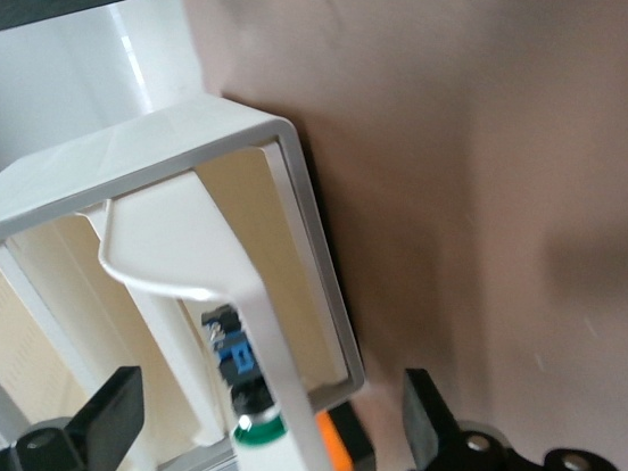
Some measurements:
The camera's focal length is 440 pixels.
Let me know the depth of the button at (255, 431).
(A) 0.173 m
(B) 0.244 m
Answer:
B
Say the depth of the point at (505, 175).
(A) 0.149 m
(B) 0.088 m
Answer:
A
Assess if the point at (533, 257) is at a larger distance from the camera than the point at (338, 211).
(A) Yes
(B) No
Answer:
B
